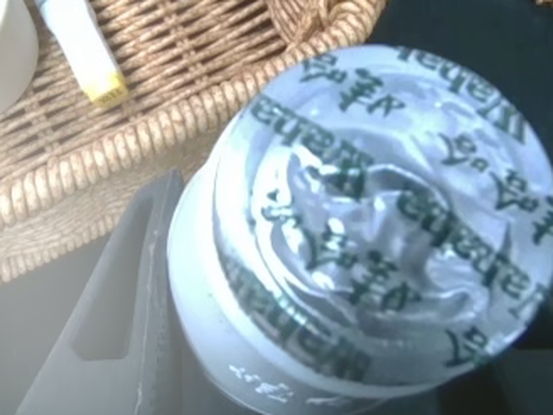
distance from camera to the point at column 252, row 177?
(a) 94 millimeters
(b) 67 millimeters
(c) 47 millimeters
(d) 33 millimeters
(b)
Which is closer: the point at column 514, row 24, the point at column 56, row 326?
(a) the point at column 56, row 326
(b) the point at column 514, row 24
(a)
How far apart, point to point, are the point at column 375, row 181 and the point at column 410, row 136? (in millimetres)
8 millimeters
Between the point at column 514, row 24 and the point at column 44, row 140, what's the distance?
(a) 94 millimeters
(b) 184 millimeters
(b)
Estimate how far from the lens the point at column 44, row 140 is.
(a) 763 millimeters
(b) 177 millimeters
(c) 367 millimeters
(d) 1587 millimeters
(b)
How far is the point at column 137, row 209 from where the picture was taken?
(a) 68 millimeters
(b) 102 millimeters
(b)
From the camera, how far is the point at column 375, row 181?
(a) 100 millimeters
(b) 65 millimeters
(b)
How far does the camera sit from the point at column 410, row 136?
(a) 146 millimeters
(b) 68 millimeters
(b)
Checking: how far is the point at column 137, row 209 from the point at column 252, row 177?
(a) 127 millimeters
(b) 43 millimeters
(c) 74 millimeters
(b)
